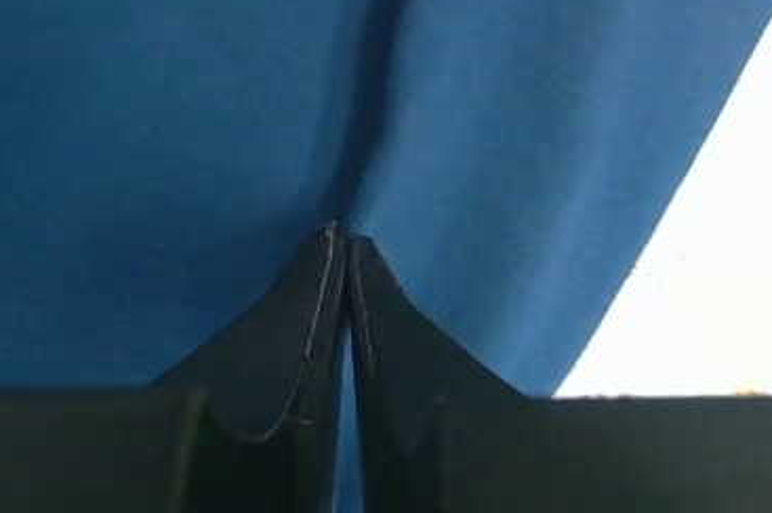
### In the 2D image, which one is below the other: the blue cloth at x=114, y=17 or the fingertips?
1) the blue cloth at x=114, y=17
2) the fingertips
2)

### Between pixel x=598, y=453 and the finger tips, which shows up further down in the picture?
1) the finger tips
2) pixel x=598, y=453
2)

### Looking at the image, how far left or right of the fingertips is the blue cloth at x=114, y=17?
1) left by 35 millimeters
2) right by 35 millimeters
1)

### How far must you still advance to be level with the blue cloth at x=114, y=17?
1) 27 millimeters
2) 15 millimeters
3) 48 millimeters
2)

